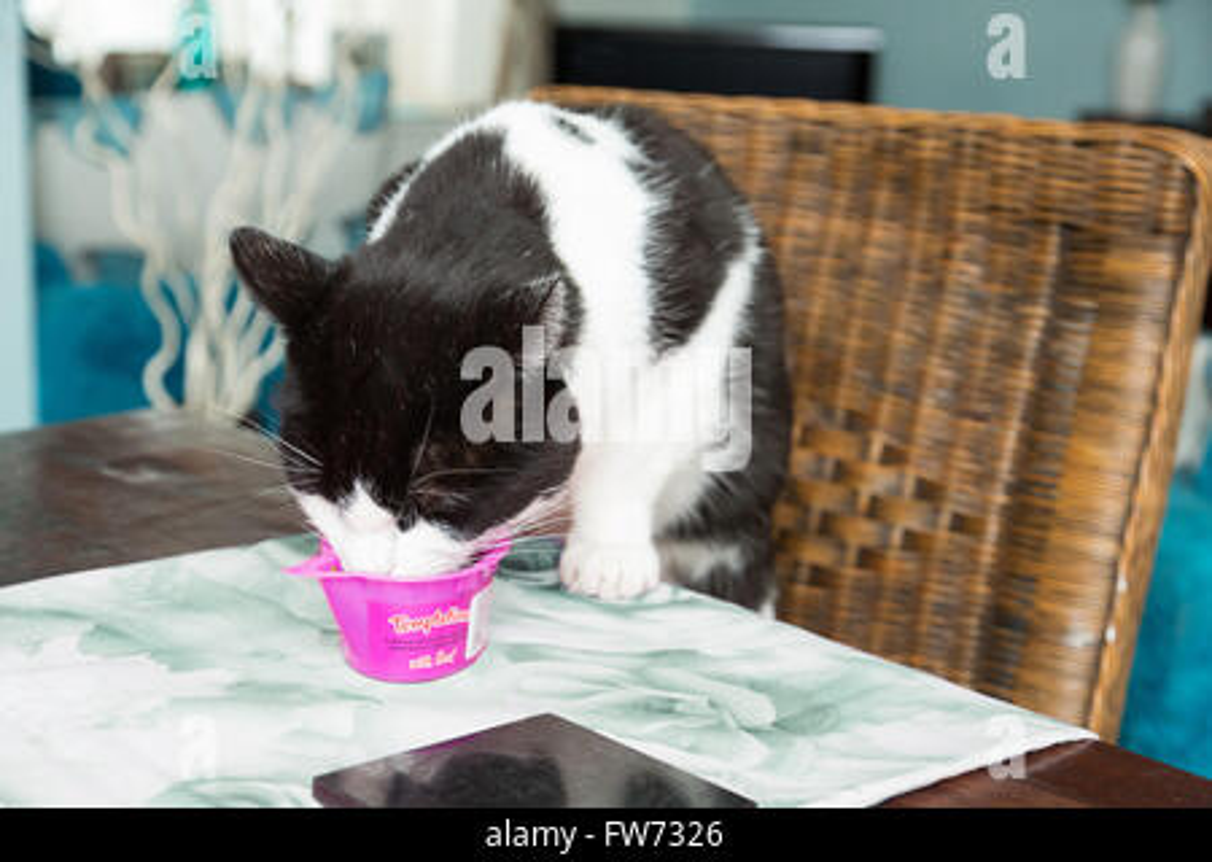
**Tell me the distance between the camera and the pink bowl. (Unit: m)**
~0.777m

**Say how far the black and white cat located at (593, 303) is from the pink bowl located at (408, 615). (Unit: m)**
~0.224m

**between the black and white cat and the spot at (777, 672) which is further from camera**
The black and white cat

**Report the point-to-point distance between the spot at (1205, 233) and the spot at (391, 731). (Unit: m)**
~0.515m

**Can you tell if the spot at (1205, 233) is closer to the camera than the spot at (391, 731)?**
No

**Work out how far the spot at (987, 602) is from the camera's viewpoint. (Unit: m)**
~1.085m

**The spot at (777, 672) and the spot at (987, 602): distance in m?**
~0.326m

